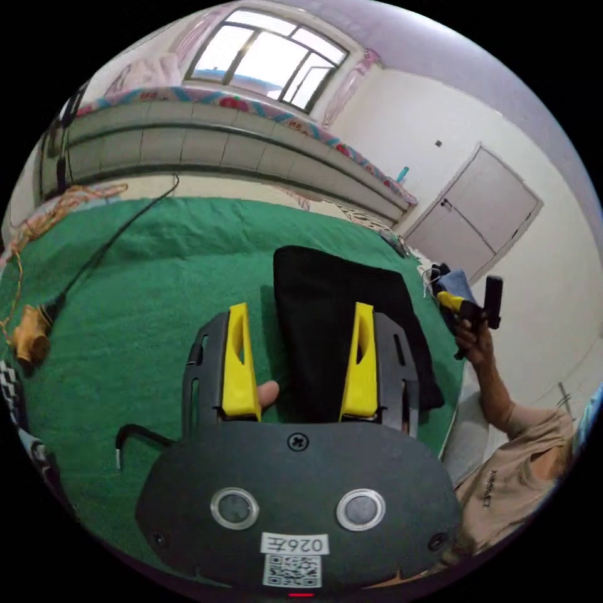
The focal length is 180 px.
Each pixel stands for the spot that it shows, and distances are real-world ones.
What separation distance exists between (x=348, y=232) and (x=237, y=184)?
474mm

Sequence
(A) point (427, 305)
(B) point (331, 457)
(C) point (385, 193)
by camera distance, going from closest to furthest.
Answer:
(B) point (331, 457)
(A) point (427, 305)
(C) point (385, 193)

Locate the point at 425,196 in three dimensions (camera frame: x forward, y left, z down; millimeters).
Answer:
(2072, -1916, -1728)

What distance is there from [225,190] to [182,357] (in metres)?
0.55

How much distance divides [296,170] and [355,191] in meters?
0.75

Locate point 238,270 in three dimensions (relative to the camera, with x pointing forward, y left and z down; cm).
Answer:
(31.9, 12.5, -6.8)

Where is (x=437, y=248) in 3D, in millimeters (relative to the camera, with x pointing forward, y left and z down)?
(2195, -2069, -892)

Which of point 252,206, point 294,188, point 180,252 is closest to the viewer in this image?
point 180,252

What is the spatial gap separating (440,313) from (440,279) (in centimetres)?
17.6

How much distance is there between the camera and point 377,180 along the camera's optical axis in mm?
1508

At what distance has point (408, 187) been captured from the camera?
2223mm

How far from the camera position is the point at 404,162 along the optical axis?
210.4 centimetres

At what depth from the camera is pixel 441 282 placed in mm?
735

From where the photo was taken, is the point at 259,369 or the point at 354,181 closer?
the point at 259,369

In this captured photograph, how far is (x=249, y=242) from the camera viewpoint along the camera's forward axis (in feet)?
1.22

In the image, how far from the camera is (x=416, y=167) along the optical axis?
1.99 metres

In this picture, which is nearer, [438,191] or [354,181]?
[354,181]

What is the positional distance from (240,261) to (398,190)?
7.958 feet

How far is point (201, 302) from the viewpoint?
24.3 centimetres

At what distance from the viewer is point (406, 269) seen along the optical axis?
0.80m

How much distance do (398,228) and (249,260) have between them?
305.7 centimetres

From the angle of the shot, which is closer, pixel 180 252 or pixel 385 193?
pixel 180 252

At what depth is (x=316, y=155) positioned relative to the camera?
40.79 inches
